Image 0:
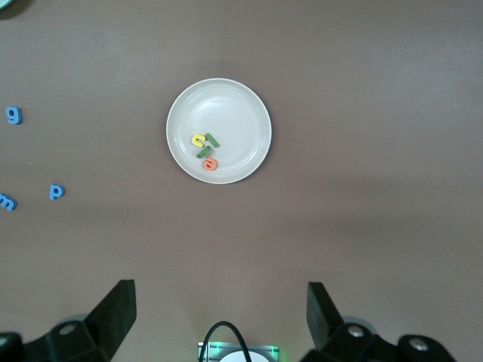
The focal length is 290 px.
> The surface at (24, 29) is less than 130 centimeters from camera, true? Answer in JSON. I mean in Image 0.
{"value": true}
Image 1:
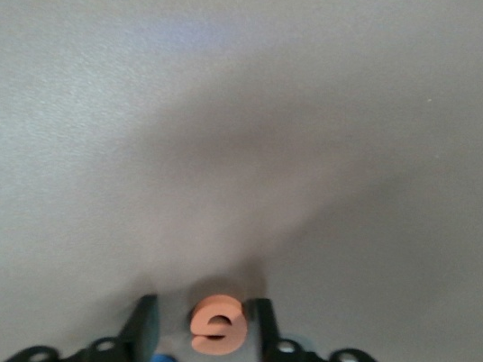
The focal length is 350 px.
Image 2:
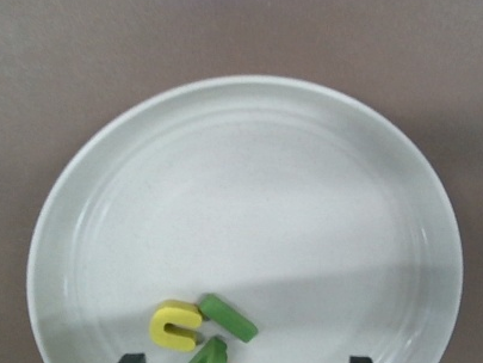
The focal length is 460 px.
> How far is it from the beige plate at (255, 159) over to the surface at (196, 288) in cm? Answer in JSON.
{"value_cm": 7.1}
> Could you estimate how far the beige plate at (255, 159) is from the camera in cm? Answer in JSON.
{"value_cm": 21.7}
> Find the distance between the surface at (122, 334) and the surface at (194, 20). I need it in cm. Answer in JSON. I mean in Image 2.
{"value_cm": 15.4}
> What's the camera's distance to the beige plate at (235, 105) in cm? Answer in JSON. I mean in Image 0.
{"value_cm": 55.7}
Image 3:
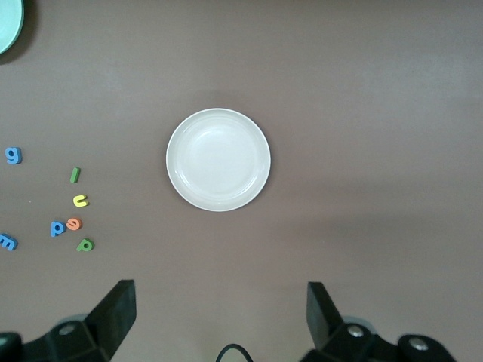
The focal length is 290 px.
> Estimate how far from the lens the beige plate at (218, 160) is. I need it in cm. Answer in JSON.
{"value_cm": 57.7}
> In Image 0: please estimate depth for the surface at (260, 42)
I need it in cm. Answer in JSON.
{"value_cm": 53.3}
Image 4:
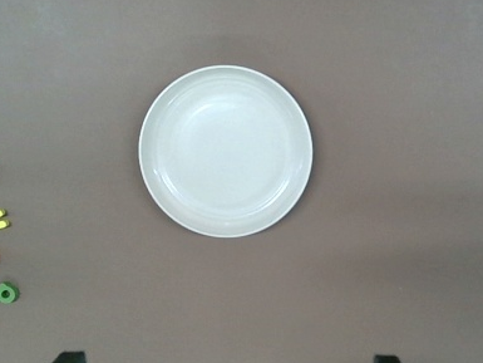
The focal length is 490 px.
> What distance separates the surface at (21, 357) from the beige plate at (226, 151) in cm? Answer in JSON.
{"value_cm": 38.8}
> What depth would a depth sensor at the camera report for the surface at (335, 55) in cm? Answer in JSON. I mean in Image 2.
{"value_cm": 21.5}
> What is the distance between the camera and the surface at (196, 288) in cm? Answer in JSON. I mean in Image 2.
{"value_cm": 23.0}
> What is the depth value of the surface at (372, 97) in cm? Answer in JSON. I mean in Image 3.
{"value_cm": 55.8}
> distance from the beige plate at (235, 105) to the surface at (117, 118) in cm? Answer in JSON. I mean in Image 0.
{"value_cm": 23.4}
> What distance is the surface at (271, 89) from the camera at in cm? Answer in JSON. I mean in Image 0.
{"value_cm": 55.4}
